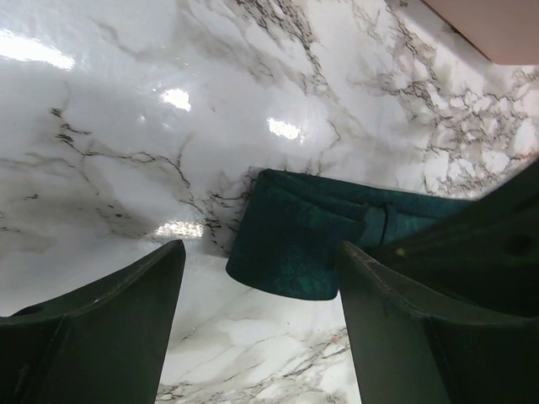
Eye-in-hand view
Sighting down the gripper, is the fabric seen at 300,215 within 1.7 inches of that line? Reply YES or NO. YES
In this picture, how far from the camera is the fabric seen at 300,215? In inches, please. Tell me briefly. Looks like 6.5 inches.
